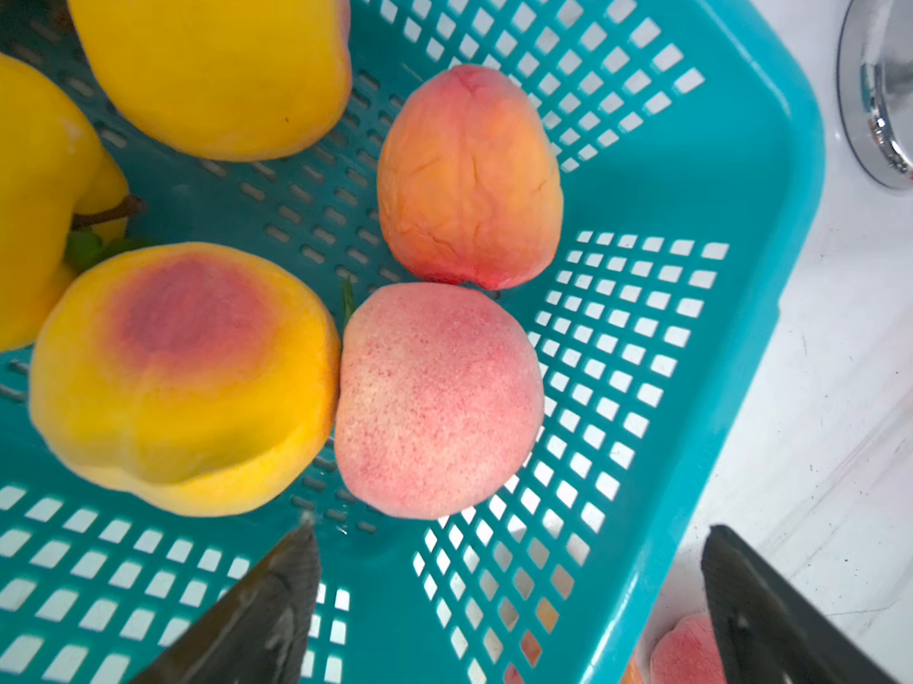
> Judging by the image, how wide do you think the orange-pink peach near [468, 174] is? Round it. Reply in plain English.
The physical width of the orange-pink peach near [468, 174] comes out to 6 cm.
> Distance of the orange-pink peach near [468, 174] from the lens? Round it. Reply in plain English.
Relative to the camera, the orange-pink peach near [468, 174] sits at a depth of 13 cm.
